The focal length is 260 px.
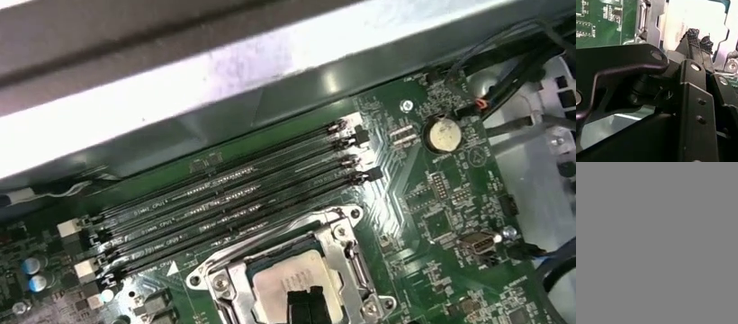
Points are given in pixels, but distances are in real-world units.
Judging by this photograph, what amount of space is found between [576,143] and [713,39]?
0.430ft

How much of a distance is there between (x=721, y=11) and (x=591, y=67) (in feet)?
0.366

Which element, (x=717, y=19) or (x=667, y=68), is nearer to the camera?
(x=667, y=68)

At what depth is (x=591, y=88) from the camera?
7.9cm

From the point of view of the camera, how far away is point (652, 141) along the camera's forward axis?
77 mm

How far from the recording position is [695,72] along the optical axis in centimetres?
11.5

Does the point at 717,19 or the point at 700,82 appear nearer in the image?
the point at 700,82

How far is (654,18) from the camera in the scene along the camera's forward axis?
180 millimetres

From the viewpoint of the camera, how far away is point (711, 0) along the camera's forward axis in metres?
0.165

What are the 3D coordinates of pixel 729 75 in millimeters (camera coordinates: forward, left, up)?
(194, -56, 5)

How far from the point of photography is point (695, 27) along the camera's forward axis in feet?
0.578

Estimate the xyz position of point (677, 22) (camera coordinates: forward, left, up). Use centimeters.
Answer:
(17.7, -1.4, 4.1)

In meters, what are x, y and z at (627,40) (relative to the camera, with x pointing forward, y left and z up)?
(0.201, 0.023, 0.032)

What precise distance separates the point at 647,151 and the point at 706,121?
2.2 cm

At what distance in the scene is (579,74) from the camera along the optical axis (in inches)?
3.23

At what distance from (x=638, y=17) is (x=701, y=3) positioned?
0.153ft

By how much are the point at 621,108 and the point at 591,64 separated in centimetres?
2.5

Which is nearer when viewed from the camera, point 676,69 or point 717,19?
point 676,69

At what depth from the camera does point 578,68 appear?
84 millimetres

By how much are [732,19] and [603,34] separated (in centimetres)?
10.0

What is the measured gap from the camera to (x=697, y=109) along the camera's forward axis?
8.6 centimetres
